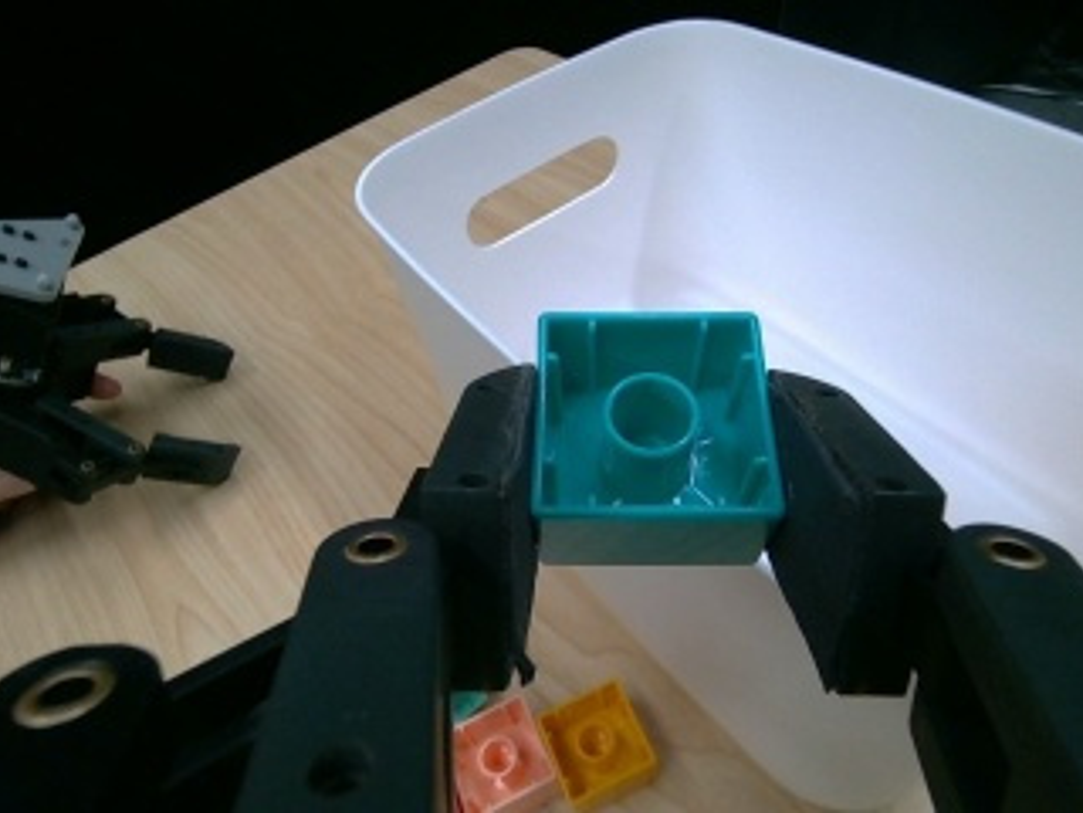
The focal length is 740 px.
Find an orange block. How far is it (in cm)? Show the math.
Position in the image: (604, 740)
Endpoints: (558, 766), (643, 723)
Apparent span = √((643 − 558)² + (766 − 723)²) = 95 px
Real span ≈ 3.2 cm
Distance = focal length × real span ÷ apparent span = 740 × 3.2 ÷ 95 = 24.9 cm
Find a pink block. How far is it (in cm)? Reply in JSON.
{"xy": [505, 757], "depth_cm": 25.0}
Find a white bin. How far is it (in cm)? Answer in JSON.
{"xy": [959, 218], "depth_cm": 27.0}
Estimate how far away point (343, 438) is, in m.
0.380
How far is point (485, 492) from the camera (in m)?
0.073
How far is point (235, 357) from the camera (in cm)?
43.2
